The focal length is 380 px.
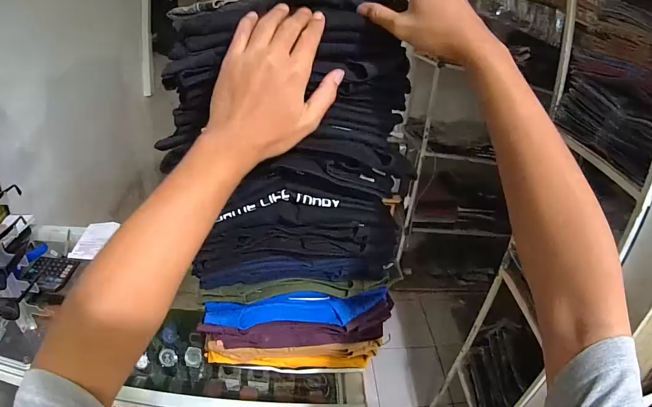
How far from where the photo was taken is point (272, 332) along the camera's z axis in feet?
1.669

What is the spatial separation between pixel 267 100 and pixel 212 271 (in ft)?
0.820

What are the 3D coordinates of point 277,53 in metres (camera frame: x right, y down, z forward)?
(-0.039, -0.131, 0.308)

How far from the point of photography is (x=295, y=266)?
1.572ft

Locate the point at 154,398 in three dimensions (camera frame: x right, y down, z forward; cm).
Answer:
(-26.4, 30.4, 48.8)

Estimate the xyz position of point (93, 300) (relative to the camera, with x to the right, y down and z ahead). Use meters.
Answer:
(-0.157, 0.064, 0.215)

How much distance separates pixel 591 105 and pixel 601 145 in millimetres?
120

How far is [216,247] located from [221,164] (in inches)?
6.75

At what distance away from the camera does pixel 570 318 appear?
0.732 feet

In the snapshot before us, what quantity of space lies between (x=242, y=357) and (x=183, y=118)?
371 mm

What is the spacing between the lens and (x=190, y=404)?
49.4 centimetres

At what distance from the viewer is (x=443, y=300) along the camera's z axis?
7.747 feet

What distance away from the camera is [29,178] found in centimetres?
94.9

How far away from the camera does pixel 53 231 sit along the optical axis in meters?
0.828

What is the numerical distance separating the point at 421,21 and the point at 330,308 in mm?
385

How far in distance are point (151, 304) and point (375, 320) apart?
354 millimetres

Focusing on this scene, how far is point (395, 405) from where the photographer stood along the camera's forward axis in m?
1.626

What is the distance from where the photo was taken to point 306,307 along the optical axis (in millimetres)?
507
